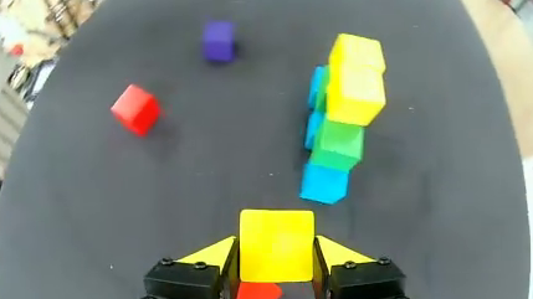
If the gripper were directly over the red cube at (137,109) but should be over the yellow cube at (275,237), which way should it shift to correct the error, left or right?
A. right
B. left
-> A
To wedge a folded napkin into the gap between the green cube at (339,140) and the red cube at (137,109), which side of the green cube at (339,140) should it go against, from the camera's view: left or right?
A. left
B. right
-> A
Which direction word would mislead someone about where the green cube at (339,140) is relative to the purple cube at (218,39), left or right?
A. right
B. left
-> B
Reading the photo as a north-up map, which of the purple cube at (218,39) or the red cube at (137,109) would you reach first when walking in from its southern edge?
A. the red cube
B. the purple cube
-> A
